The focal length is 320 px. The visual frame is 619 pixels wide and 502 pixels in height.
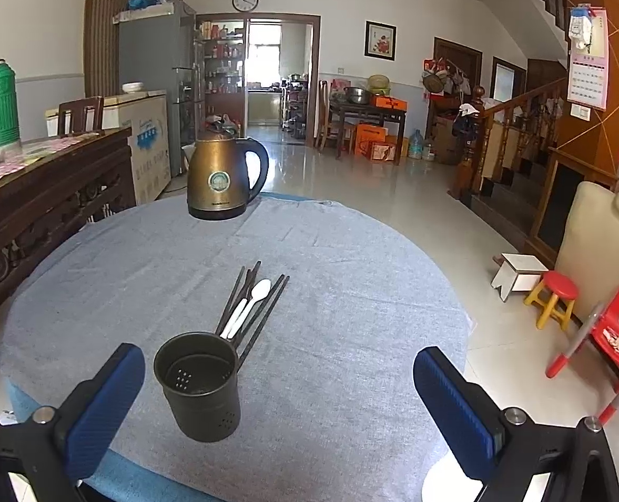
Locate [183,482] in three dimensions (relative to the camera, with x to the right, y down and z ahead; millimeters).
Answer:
(-118, 231, 241)

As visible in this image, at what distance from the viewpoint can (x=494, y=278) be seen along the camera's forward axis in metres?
1.85

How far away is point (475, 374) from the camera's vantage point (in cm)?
116.2

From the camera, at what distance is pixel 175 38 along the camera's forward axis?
2304 mm

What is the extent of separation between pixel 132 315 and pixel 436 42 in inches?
216.03

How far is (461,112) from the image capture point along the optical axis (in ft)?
8.95

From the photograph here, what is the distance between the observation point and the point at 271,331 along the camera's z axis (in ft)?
1.52

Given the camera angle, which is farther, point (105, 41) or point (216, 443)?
point (105, 41)

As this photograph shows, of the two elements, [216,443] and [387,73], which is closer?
[216,443]

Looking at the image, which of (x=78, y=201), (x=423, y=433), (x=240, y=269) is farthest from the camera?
(x=78, y=201)

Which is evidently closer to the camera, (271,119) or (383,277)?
(383,277)

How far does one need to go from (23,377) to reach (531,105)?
408.2 centimetres

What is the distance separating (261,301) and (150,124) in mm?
2161

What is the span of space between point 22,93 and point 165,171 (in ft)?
4.92

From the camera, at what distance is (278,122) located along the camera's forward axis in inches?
192.77

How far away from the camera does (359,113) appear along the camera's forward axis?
4040 mm

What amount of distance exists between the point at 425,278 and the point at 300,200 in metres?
0.46

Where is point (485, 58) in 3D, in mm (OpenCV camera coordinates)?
(3091, -3247, 4183)

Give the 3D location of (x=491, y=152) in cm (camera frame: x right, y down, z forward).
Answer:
(190.8, -100.5, 285.7)

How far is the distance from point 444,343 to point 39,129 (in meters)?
2.38

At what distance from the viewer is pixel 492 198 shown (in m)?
2.85

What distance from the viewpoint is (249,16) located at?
370.6 cm

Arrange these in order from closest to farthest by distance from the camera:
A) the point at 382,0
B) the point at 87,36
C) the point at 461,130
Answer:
the point at 87,36 → the point at 461,130 → the point at 382,0
